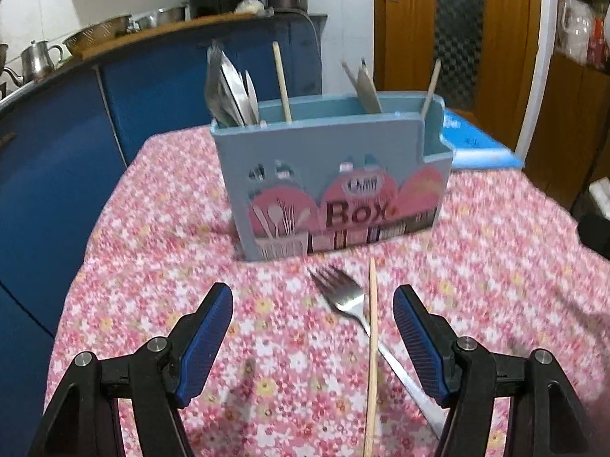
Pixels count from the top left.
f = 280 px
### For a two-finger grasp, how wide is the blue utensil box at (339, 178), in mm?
127mm

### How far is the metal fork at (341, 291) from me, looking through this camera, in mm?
190mm

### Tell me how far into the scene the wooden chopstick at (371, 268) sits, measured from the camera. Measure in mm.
211mm

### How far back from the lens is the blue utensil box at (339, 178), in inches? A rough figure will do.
7in

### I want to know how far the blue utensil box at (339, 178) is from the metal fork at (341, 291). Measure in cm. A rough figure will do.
8cm

